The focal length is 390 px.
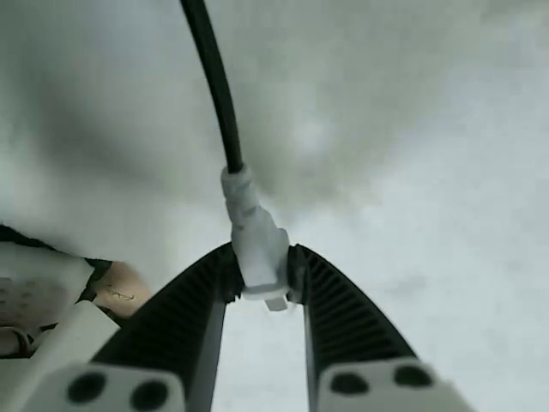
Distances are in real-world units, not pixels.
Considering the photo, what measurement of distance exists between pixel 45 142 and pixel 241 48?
0.080m

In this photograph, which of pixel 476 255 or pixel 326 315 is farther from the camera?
pixel 476 255

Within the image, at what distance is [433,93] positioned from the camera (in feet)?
0.352

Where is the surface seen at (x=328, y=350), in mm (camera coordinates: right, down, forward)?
(10, 32, 87)

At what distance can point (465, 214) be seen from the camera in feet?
0.410

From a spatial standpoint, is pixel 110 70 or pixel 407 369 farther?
pixel 110 70

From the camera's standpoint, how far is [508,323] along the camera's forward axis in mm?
145

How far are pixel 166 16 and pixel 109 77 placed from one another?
28mm

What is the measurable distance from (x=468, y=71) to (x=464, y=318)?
92mm

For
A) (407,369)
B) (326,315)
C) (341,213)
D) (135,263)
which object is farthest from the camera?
(135,263)

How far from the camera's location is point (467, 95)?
0.106 meters

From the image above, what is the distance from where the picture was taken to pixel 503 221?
0.124 meters

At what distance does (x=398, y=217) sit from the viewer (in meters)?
0.130

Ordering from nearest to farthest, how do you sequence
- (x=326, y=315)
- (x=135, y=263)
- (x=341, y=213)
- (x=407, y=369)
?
(x=407, y=369), (x=326, y=315), (x=341, y=213), (x=135, y=263)

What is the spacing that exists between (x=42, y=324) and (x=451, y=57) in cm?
18.6

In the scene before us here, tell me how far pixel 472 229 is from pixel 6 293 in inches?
7.18

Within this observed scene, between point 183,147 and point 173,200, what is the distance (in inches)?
0.88

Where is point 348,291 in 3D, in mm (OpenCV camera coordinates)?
(18, 23, 106)

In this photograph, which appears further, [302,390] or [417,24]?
[302,390]

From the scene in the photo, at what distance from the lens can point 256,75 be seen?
11.3cm

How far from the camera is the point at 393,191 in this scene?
125 millimetres

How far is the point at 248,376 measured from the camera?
0.623 ft

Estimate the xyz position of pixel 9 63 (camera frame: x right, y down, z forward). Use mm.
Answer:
(-87, -46, 123)
